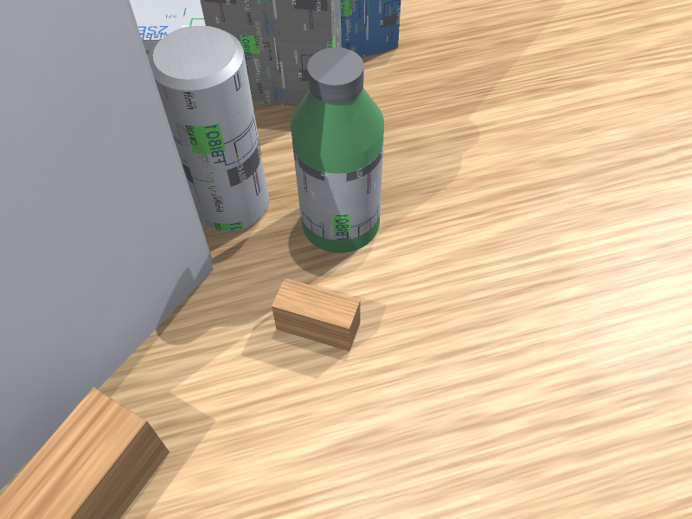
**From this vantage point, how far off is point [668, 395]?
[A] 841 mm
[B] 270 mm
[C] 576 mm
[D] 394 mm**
D

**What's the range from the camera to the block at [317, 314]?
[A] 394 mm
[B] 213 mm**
A

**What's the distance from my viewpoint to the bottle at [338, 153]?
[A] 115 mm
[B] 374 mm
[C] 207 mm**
B

